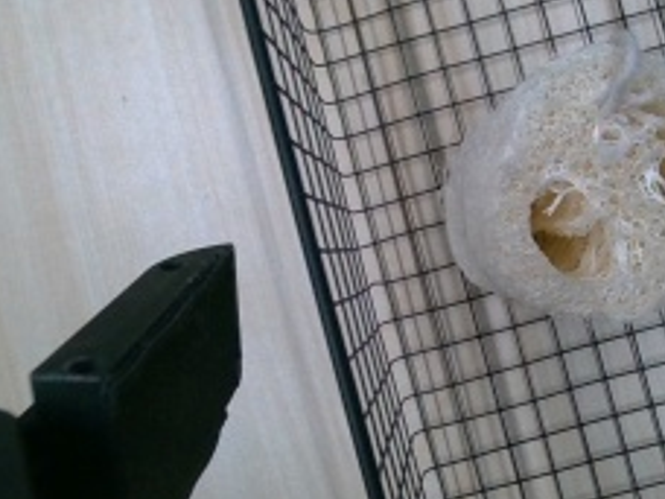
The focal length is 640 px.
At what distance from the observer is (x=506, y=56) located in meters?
0.215

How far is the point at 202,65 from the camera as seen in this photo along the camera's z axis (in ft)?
0.770

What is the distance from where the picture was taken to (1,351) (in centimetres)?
24.9

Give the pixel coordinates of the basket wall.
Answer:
[281,159]

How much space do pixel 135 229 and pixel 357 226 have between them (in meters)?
0.080

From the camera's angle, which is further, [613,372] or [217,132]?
[217,132]

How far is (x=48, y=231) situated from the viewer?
9.66 inches

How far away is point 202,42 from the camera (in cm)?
23.5

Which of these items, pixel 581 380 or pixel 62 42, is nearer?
pixel 581 380

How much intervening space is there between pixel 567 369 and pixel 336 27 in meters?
0.145

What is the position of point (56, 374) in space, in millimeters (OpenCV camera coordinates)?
(-27, 12, 66)

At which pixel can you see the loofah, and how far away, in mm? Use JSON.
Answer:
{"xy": [599, 196], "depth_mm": 133}

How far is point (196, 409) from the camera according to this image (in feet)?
0.281

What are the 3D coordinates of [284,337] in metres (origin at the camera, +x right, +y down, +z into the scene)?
(-0.016, 0.031, 0.230)

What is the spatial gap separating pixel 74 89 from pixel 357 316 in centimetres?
13.3

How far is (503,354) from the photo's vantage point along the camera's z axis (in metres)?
0.216

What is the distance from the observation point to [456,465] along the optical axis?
220 millimetres

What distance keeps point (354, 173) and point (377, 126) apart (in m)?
0.018

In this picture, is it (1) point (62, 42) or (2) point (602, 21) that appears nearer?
(2) point (602, 21)
